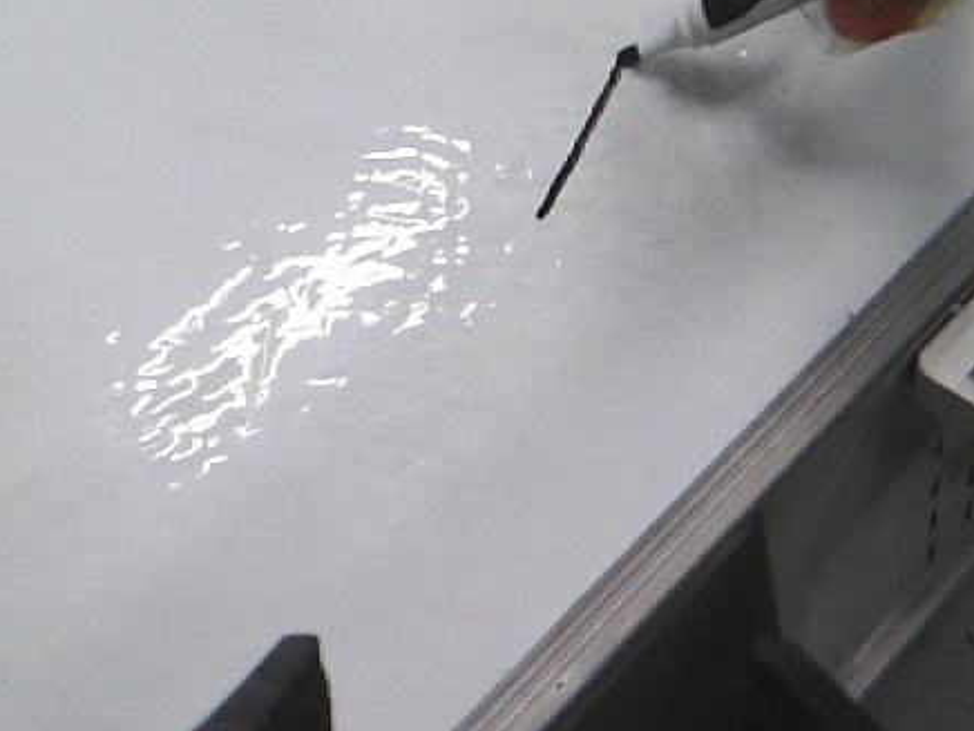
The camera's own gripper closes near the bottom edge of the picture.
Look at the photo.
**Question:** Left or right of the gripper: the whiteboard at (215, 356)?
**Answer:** left

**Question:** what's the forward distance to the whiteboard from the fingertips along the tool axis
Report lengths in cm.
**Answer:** 16.1 cm

